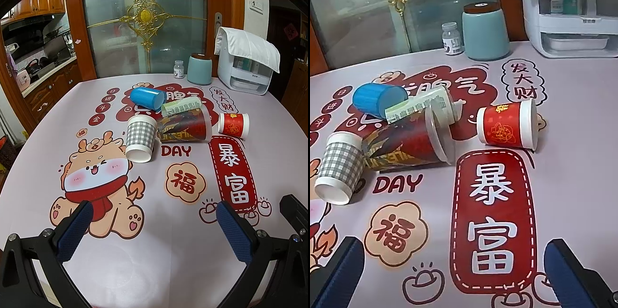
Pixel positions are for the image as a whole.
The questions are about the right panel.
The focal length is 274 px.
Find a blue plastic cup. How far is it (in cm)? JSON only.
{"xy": [377, 99], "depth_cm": 45.9}
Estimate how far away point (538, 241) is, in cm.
28.0
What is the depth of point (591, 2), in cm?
48.2
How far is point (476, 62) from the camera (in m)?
0.631
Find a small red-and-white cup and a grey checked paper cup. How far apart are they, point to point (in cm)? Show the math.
Small red-and-white cup: pixel (507, 131), depth ~ 35.3 cm
Grey checked paper cup: pixel (340, 164), depth ~ 34.4 cm
Offset in the image plane ~ 22.6 cm
Depth offset = 35.3 - 34.4 = 0.9 cm
Straight-line distance = sqrt(offset in the image plane**2 + depth offset**2) = sqrt(22.6**2 + 0.9**2) = 22.6 cm
